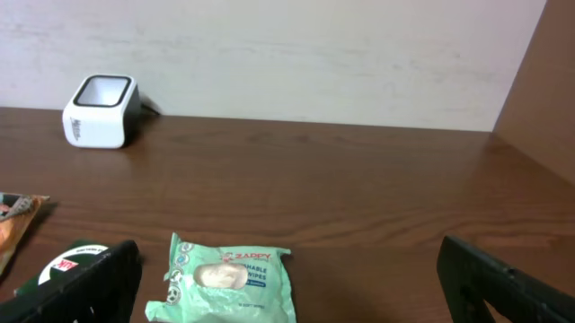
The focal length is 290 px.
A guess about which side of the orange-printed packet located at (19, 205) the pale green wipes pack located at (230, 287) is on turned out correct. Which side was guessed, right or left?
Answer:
right
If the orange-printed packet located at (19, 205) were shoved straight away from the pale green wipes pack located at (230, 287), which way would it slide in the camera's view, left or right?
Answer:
left
